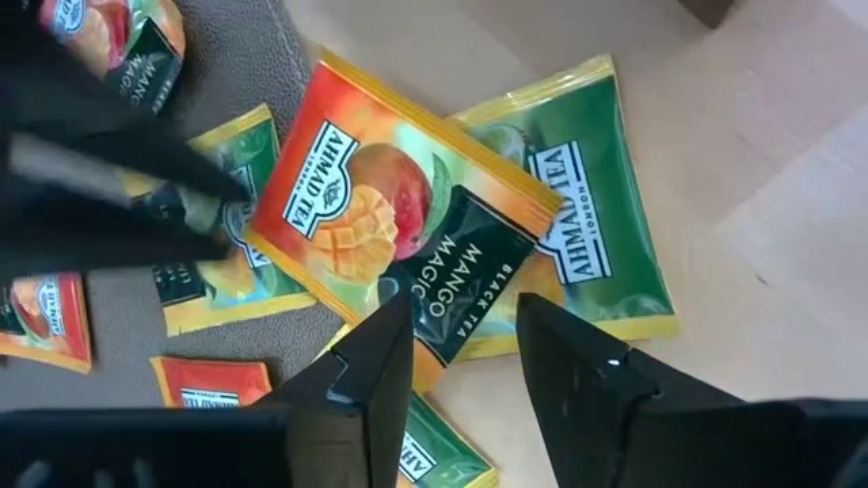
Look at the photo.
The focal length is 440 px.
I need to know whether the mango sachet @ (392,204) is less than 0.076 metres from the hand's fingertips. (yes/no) Yes
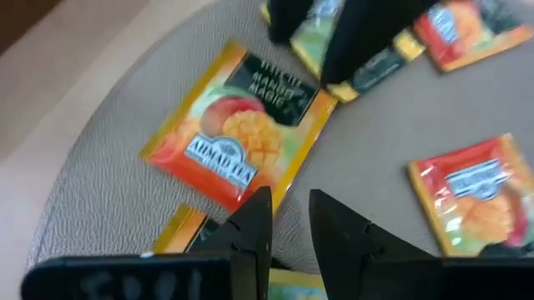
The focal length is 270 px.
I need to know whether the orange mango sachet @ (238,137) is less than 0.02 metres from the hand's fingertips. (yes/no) No
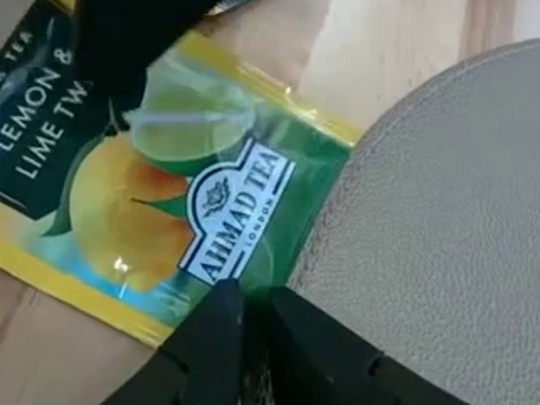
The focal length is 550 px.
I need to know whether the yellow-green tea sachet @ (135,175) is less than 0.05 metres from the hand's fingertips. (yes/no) Yes
